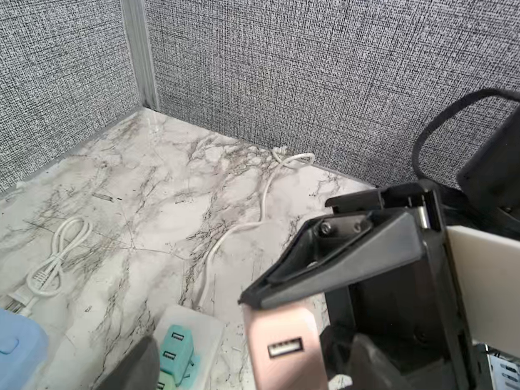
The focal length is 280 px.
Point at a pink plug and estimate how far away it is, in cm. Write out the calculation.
Pixel: (287, 368)
Edge pixels: (253, 375), (323, 361)
Size in the image = √((323 - 253)² + (375 - 361)²) = 71 px
Real size ≈ 2.5 cm
Depth = focal length × real size / size in the image = 280 × 2.5 / 71 = 9.9 cm
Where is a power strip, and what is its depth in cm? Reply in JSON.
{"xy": [208, 327], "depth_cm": 33.8}
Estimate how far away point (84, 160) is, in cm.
56.1
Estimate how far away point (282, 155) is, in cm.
66.4
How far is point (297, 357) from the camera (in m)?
0.10
